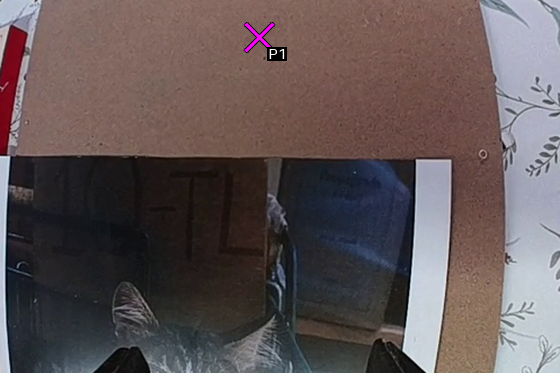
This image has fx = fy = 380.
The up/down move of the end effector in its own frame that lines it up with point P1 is 7 cm up.
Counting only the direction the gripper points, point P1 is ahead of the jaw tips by 14 cm.
